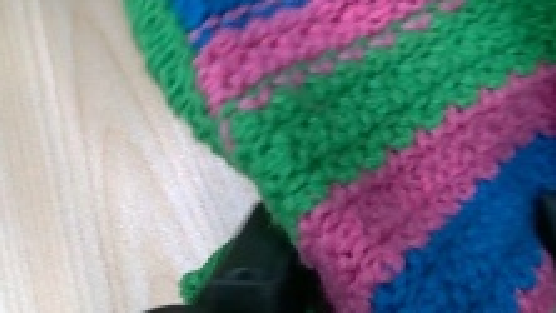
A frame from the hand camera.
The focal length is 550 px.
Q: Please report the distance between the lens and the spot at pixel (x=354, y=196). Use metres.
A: ~0.077 metres
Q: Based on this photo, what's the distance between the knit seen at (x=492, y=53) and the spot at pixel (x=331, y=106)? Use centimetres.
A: ~2.5 centimetres
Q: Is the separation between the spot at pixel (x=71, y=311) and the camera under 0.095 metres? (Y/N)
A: N
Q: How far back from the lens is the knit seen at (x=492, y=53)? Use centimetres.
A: ~7.7 centimetres
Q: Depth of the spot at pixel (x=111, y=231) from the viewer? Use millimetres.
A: ~149 millimetres
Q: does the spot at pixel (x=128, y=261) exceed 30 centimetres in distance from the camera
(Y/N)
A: N
